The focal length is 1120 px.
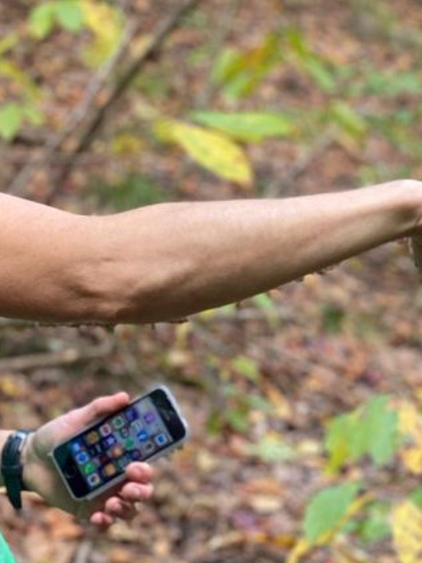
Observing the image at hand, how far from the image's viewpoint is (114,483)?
185 cm

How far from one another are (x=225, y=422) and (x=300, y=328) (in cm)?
116

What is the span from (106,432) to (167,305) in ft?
2.36

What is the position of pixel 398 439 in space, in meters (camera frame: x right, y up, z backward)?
(0.54, -0.46, -3.27)

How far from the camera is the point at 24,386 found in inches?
184

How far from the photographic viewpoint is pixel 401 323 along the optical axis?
6.37 meters

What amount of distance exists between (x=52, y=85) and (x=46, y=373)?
283 cm

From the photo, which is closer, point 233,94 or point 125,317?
point 125,317

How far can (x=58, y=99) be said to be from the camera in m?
6.89

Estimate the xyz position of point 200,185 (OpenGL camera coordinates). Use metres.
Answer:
(-0.06, 0.58, -6.77)

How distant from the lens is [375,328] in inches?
247

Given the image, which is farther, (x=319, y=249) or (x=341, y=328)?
(x=341, y=328)

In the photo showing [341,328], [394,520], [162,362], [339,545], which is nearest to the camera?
[394,520]

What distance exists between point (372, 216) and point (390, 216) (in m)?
0.03

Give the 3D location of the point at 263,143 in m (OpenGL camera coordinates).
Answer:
(0.37, 0.97, -7.85)

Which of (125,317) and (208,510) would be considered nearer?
(125,317)

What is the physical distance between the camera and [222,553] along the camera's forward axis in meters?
4.24

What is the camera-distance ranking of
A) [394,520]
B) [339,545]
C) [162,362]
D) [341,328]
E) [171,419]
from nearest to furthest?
[171,419] < [394,520] < [339,545] < [162,362] < [341,328]

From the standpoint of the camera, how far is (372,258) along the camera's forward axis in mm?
7113

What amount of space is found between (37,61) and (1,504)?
3979mm

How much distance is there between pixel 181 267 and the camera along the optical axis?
1194mm

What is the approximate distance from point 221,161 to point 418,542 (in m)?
1.25

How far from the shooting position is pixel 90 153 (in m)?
6.07
